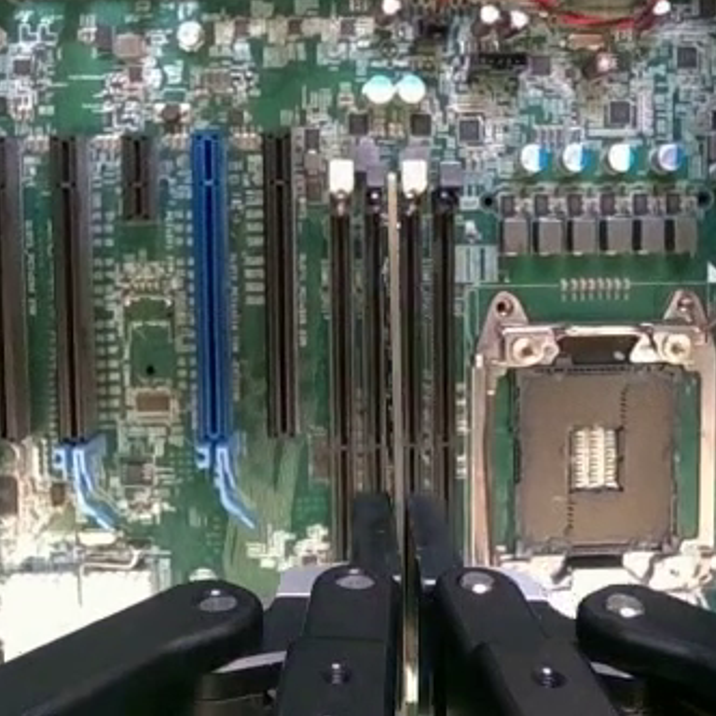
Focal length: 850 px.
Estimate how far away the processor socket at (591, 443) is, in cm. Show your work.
True span ≈ 7.2 cm
Endpoints: (591, 324), (591, 553)
Apparent span = 553 - 324 = 229 px
Distance = focal length · true span / apparent span = 850 · 7.2 / 229 = 26.7 cm
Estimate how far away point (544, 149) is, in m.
0.25
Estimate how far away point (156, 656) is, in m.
0.09
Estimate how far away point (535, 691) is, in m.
0.08
